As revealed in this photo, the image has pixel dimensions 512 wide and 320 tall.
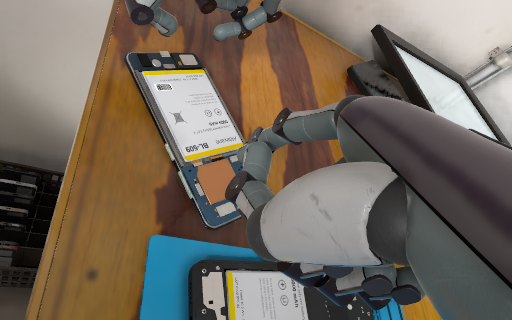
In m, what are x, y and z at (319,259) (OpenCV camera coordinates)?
(0.019, 0.029, 0.098)

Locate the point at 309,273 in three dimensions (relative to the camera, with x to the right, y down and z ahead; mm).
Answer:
(21, 45, 133)

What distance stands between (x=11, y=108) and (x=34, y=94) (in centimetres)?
7.2

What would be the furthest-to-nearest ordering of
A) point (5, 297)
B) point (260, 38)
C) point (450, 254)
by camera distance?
point (5, 297) → point (260, 38) → point (450, 254)

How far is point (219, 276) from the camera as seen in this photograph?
0.722 feet

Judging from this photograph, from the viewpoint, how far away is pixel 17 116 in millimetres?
659

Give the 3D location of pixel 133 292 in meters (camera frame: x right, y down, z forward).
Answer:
(-0.072, 0.078, 0.195)

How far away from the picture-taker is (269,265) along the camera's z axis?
0.25 m

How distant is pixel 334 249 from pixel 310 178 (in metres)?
0.02

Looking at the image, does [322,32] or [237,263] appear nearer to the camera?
[237,263]

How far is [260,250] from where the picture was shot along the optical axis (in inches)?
4.73

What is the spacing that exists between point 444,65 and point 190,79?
1.614 feet

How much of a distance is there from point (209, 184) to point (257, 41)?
0.22m

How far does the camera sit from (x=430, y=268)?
6.6 centimetres

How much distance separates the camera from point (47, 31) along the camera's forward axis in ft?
1.64

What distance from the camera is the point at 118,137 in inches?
9.31

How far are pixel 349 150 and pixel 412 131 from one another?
23 millimetres

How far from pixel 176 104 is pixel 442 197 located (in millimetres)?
234

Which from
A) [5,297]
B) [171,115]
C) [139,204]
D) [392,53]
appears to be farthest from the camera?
[5,297]

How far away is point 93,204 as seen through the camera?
20.5 cm

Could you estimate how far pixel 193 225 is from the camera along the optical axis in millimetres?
237

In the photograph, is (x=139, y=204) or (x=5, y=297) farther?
(x=5, y=297)

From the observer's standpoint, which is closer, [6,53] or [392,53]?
[392,53]
